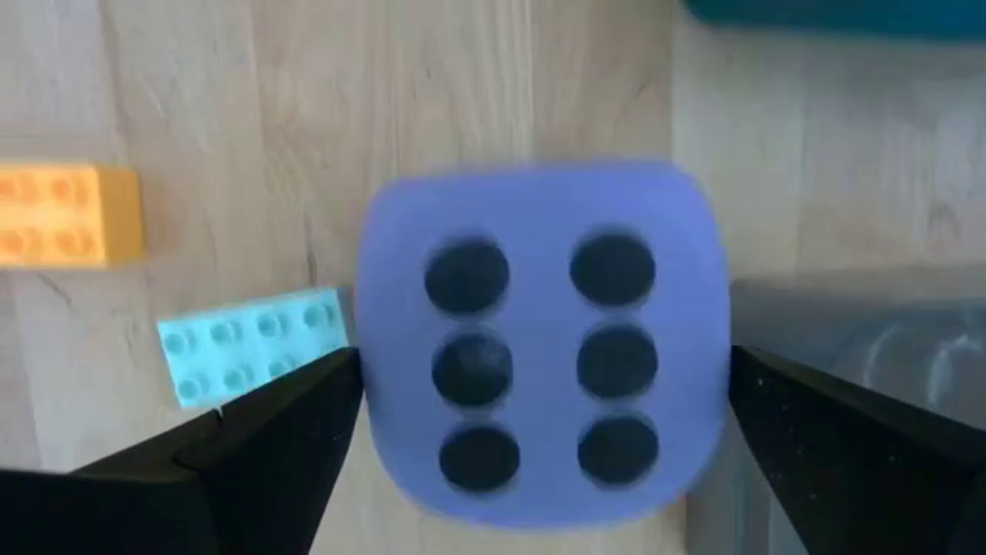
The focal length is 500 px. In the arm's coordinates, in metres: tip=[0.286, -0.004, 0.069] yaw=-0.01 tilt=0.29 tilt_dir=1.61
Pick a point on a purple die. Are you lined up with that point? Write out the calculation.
Purple die: at (543, 292)
Spot straight below the gripper: (543, 365)
Gap right in the image ≈ -0.001 m
Gap up in the image ≈ 0.018 m
Image right, in the arm's axes = (cos(yaw), sin(yaw)) = (cos(-0.01), sin(-0.01)) = (1.000, -0.010)
Image up, in the arm's axes = (-sin(yaw), cos(yaw)) = (0.010, 1.000)
Move = gap right × image right + gap up × image up = -0.001 × (1.000, -0.010) + 0.018 × (0.010, 1.000) = (-0.001, 0.018) m
New position = tip + move = (0.286, -0.004) + (-0.001, 0.018) = (0.285, 0.014) m
Distance to move = √((-0.001)² + 0.018²) = 0.018 m
Lined up (within 0.02 m)? 0.018 < 0.02, so yes
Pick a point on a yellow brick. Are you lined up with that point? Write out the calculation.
Yellow brick: at (70, 205)
Spot straight below the gripper: (543, 365)
Gap right in the image ≈ -0.142 m
Gap up in the image ≈ 0.039 m
Image right, in the arm's axes = (cos(yaw), sin(yaw)) = (cos(-0.01), sin(-0.01)) = (1.000, -0.010)
Image up, in the arm's axes = (-sin(yaw), cos(yaw)) = (0.010, 1.000)
Move = gap right × image right + gap up × image up = -0.142 × (1.000, -0.010) + 0.039 × (0.010, 1.000) = (-0.142, 0.040) m
New position = tip + move = (0.286, -0.004) + (-0.142, 0.040) = (0.144, 0.036) m
Distance to move = √((-0.142)² + 0.040²) = 0.148 m
Lined up (within 0.02 m)? 0.148 ≥ 0.02, so no
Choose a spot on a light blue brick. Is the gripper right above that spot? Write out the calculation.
Light blue brick: at (234, 346)
Spot straight below the gripper: (543, 365)
Gap right in the image ≈ -0.100 m
Gap up in the image ≈ -0.008 m, ignoring height (the point only appears above the landing spot because of the viewpoint)
Image right, in the arm's axes = (cos(yaw), sin(yaw)) = (cos(-0.01), sin(-0.01)) = (1.000, -0.010)
Image up, in the arm's axes = (-sin(yaw), cos(yaw)) = (0.010, 1.000)
Move = gap right × image right + gap up × image up = -0.100 × (1.000, -0.010) + (-0.008) × (0.010, 1.000) = (-0.100, -0.007) m
New position = tip + move = (0.286, -0.004) + (-0.100, -0.007) = (0.186, -0.011) m
Distance to move = √((-0.100)² + (-0.007)²) = 0.100 m
Lined up (within 0.02 m)? 0.100 ≥ 0.02, so no
